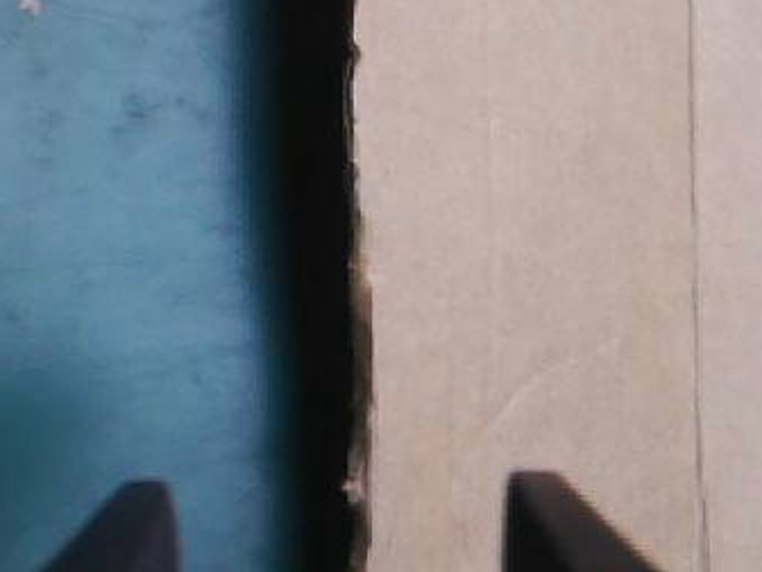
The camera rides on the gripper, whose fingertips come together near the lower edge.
- distance from camera to the box located at (x=706, y=230), in m? Format: JSON
- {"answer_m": 0.257}
- Would you say the box located at (x=706, y=230) is left or right of the gripper? Format: JSON
- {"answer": "right"}
